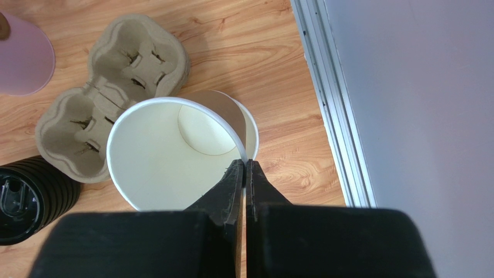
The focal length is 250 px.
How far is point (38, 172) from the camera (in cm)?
29.2
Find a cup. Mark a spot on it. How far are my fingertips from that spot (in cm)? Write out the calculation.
Where the fingertips would meet: pixel (242, 166), depth ~ 14.9 cm
Cup: pixel (26, 48), depth ~ 30.5 cm
Ahead = object depth - fingertip depth = 30.5 - 14.9 = 15.6 cm
Right of the fingertips ~ -26.8 cm
Down from the fingertips ~ -12.7 cm
Distance = sqrt(ahead**2 + right**2 + down**2) = sqrt(15.6**2 + (-26.8)**2 + (-12.7)**2) = 33.5 cm
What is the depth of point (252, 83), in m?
0.367
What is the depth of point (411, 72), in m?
0.266
